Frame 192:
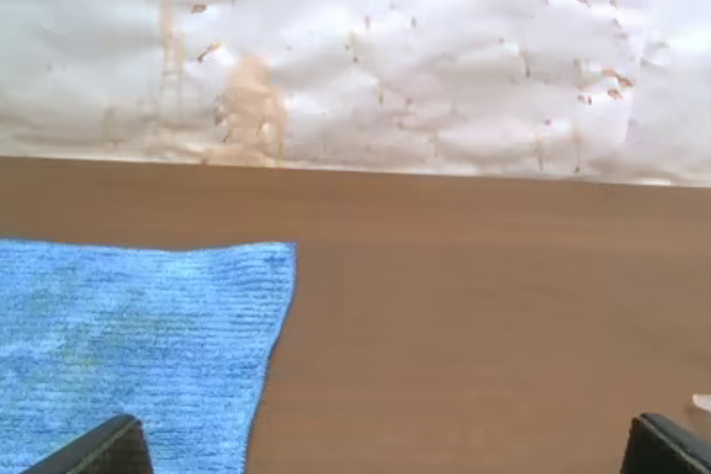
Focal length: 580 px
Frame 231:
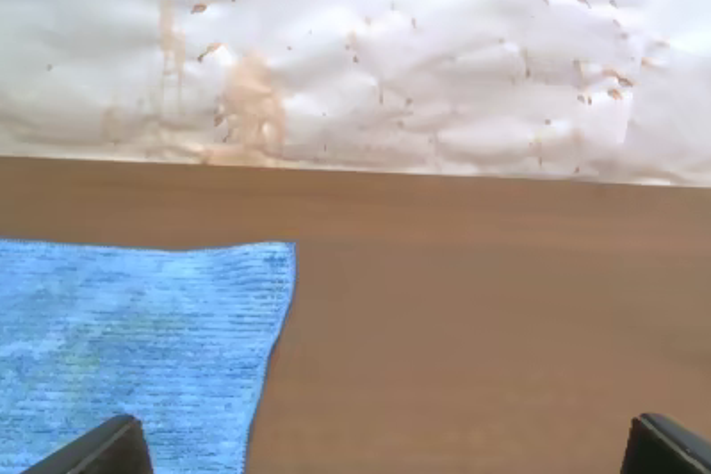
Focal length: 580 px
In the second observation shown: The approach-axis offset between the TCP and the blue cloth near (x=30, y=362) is 18.9 cm.
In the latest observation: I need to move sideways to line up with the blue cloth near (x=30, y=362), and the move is 21.7 cm left.
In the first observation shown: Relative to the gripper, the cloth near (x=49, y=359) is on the left.
